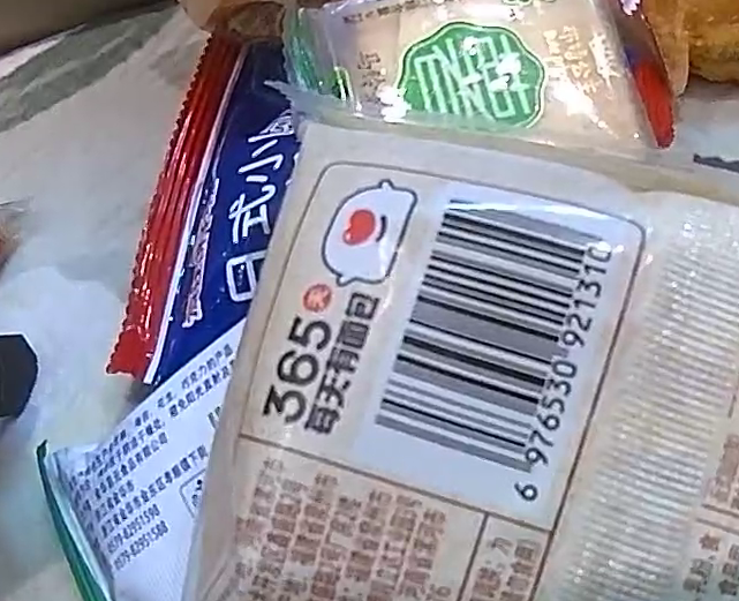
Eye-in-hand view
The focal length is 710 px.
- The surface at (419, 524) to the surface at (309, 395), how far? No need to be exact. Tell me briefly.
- About 2 centimetres, straight-line.
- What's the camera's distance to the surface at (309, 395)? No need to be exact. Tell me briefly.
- 9 centimetres.
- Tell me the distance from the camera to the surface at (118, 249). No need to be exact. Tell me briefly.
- Depth: 16 centimetres.
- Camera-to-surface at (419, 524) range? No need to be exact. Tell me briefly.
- Somewhere near 8 centimetres.
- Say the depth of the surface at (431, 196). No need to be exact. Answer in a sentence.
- I'd estimate 9 centimetres.
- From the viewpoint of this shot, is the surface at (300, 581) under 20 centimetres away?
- yes
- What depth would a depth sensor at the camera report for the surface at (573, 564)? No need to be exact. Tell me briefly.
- Maybe 7 centimetres.
